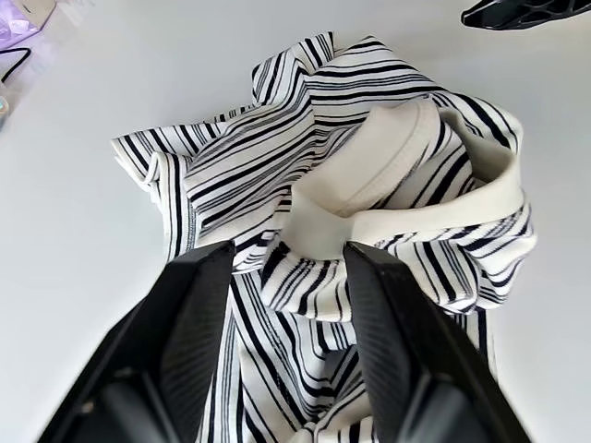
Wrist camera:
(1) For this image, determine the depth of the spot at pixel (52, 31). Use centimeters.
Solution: 45.8 cm
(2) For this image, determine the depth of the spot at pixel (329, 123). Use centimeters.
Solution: 18.3 cm
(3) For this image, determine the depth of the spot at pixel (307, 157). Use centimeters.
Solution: 16.7 cm
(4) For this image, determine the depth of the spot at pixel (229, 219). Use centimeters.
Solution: 14.3 cm
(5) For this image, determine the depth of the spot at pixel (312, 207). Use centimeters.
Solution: 11.3 cm
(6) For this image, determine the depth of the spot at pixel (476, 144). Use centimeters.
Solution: 11.9 cm
